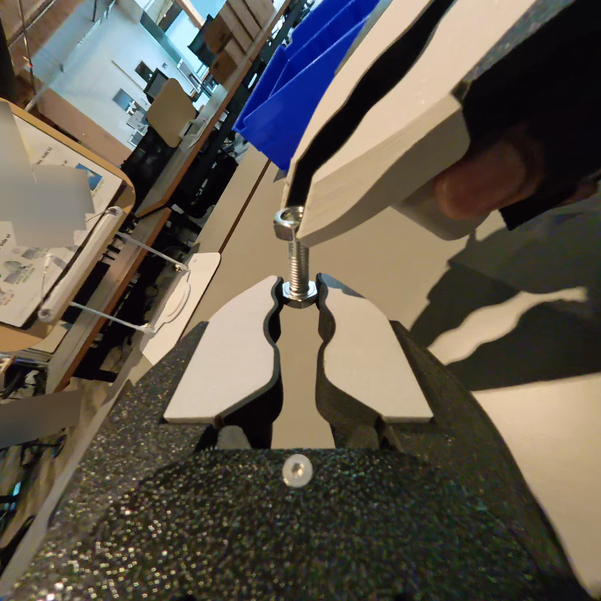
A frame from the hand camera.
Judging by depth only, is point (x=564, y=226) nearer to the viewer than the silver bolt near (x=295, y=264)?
No

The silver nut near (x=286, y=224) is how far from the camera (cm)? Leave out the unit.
9.6

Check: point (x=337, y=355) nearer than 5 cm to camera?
No

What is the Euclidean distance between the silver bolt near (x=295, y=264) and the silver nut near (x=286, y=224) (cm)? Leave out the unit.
1.8

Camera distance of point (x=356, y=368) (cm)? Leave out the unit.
7.7

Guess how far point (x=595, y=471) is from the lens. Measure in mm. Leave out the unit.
108

